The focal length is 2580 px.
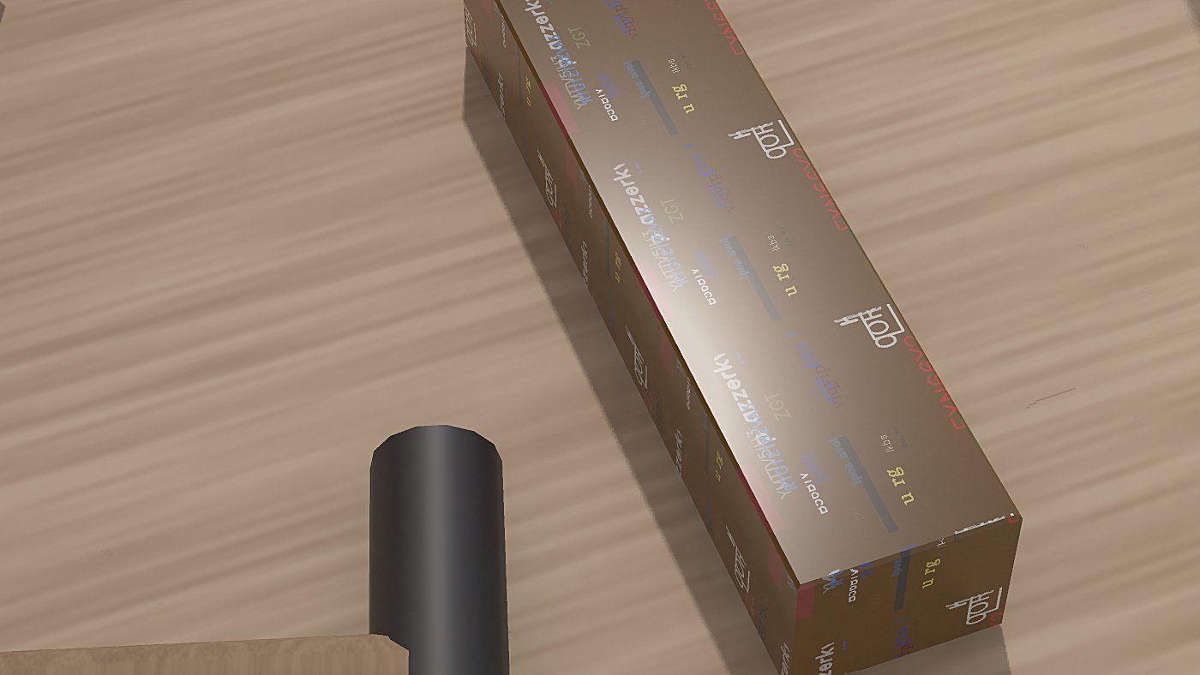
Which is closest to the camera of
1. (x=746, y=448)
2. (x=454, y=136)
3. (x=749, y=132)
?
(x=746, y=448)

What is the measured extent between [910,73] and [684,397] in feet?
0.448

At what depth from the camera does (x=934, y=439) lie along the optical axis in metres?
0.499

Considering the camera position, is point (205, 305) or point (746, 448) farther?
point (205, 305)

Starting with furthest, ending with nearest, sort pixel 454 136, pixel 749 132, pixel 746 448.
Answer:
pixel 454 136
pixel 749 132
pixel 746 448

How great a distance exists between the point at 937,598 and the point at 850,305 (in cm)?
6.3

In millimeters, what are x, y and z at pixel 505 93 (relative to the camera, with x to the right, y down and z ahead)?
(-22, -56, 597)

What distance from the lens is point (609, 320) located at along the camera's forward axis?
56.1 centimetres

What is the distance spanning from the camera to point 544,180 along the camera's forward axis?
58.3cm

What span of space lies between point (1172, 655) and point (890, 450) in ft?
0.236

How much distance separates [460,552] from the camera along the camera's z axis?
49.7 cm

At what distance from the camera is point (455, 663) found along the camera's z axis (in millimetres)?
480

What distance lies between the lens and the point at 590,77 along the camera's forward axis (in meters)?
0.563

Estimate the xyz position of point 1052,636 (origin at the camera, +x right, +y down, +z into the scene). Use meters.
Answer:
(0.090, 0.060, 0.514)

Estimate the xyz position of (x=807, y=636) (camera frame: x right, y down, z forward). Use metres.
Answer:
(0.040, 0.057, 0.491)

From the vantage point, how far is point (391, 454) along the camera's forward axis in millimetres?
515

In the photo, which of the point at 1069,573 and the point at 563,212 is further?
the point at 563,212

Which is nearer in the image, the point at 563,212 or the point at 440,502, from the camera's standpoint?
the point at 440,502

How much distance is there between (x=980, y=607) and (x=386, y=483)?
0.392 feet

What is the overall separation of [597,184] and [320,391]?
0.075 m

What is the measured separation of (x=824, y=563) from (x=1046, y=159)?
6.15 inches

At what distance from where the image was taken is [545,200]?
1.928ft

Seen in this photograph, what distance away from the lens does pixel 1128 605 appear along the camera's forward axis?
519 mm
